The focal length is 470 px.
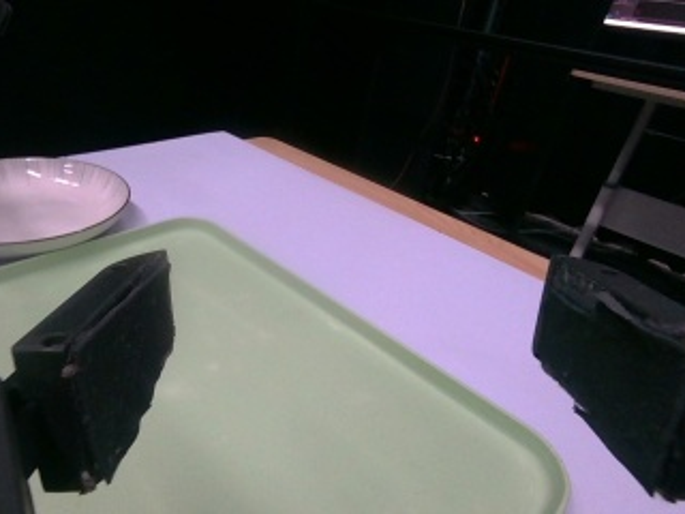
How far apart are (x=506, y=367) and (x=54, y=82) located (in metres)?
0.930

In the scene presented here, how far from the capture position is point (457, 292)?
1.434 ft

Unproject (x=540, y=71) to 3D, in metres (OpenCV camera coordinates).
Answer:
(0.808, -0.761, 1.965)

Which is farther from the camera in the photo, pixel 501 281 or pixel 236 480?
pixel 501 281

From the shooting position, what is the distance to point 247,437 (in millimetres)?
262

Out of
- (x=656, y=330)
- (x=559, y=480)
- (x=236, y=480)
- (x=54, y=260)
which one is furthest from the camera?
(x=54, y=260)

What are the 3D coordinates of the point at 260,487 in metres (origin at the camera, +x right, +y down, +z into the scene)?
(-0.043, 0.119, 0.238)

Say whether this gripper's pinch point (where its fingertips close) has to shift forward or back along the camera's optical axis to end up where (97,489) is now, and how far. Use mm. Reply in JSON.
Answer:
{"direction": "forward", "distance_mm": 108}

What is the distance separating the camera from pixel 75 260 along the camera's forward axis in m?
0.375

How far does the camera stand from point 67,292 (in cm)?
34.2

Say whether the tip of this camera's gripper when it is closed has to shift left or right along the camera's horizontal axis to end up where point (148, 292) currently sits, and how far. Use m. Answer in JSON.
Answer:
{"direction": "left", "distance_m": 0.036}

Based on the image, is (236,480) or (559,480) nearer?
(236,480)

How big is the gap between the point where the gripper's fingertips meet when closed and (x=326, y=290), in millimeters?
295

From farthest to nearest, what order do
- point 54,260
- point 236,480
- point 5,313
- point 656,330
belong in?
point 54,260 > point 5,313 > point 236,480 > point 656,330

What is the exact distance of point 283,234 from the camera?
48.0cm

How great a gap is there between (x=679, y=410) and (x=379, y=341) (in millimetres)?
284

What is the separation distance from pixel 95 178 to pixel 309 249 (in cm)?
24.5

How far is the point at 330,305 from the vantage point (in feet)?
1.217

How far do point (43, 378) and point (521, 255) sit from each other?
0.560 meters

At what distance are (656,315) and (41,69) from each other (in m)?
1.025

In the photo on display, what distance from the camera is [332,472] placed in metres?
0.254

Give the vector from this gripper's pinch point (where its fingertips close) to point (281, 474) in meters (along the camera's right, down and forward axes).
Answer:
(-0.033, 0.110, 0.134)

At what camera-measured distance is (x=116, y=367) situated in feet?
0.236

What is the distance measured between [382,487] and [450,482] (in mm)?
40

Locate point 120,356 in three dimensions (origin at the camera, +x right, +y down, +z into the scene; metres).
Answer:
(-0.036, 0.016, 0.073)

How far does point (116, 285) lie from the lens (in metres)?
0.078

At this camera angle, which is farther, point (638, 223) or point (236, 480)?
point (638, 223)
